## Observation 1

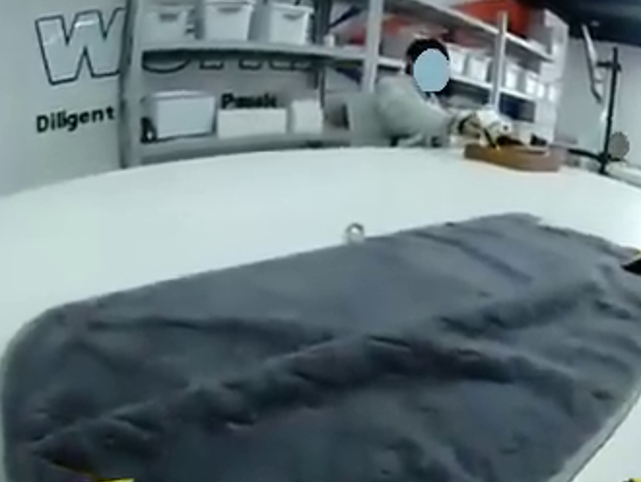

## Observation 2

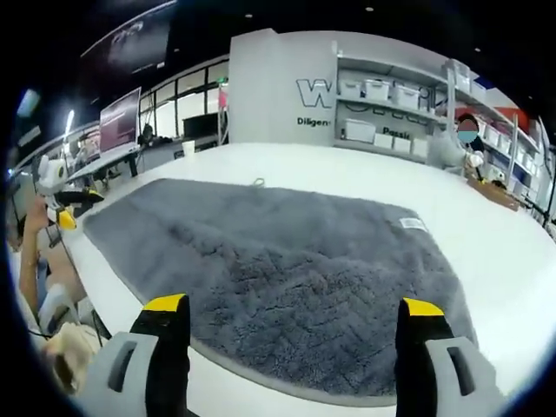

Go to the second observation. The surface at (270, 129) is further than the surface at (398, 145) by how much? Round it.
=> 0.7 meters
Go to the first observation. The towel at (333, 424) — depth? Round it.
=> 0.2 meters
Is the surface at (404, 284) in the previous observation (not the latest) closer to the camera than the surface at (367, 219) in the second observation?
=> no
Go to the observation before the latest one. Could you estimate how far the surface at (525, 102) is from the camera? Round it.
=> 4.1 meters
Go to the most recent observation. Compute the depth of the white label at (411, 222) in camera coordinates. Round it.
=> 0.3 meters
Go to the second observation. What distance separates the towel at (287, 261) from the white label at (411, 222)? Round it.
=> 0.2 meters
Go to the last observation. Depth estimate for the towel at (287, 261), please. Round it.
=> 0.2 meters
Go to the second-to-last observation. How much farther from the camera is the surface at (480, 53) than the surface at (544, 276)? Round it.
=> 3.0 meters
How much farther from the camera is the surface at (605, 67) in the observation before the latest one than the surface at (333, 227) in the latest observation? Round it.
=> 1.4 meters
